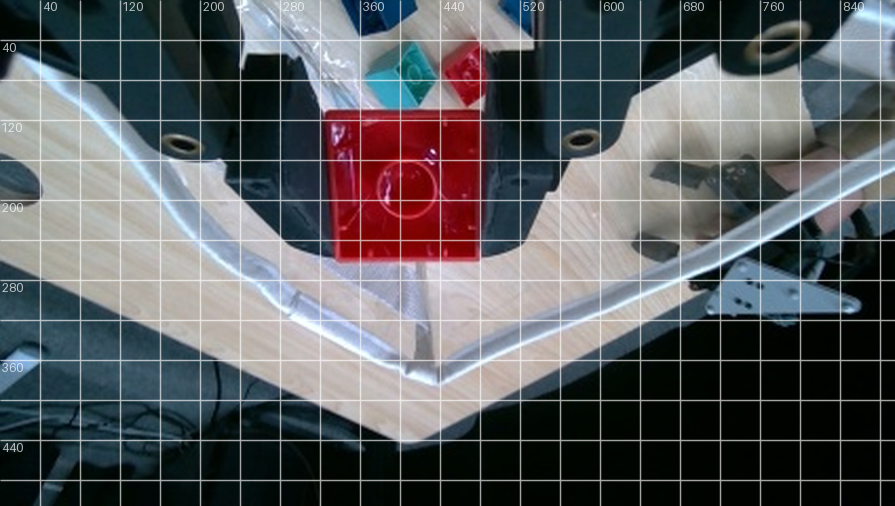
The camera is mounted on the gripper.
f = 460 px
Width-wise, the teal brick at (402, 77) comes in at 43 mm.
